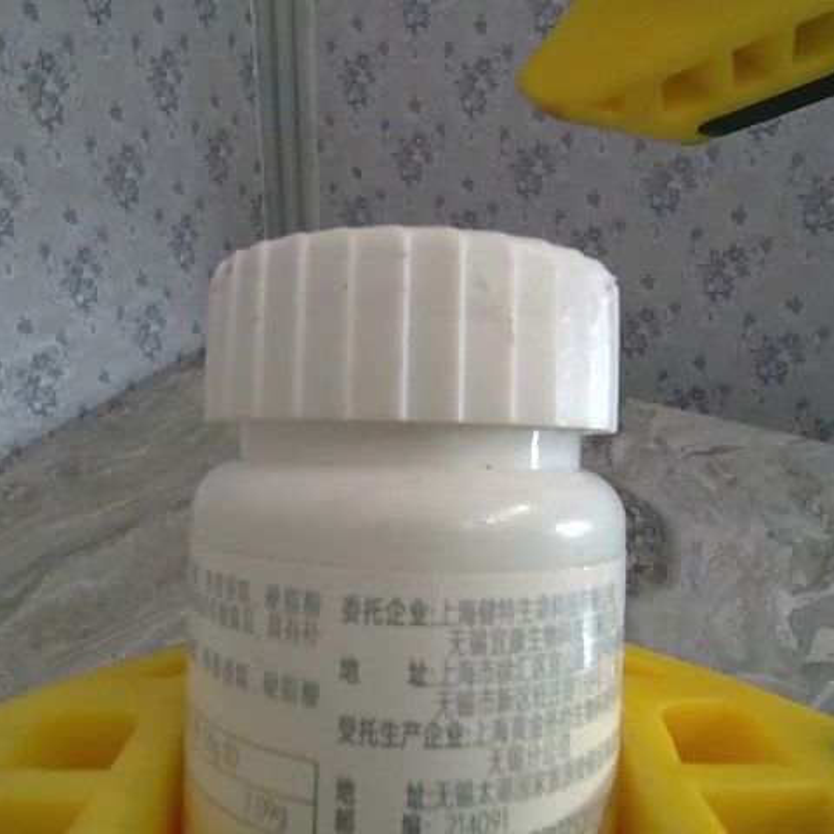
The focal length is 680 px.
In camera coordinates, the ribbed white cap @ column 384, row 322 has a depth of 5.2 centimeters.
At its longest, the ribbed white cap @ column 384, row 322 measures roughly 3.8 centimeters.
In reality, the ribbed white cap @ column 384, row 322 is 1.5 centimeters wide.
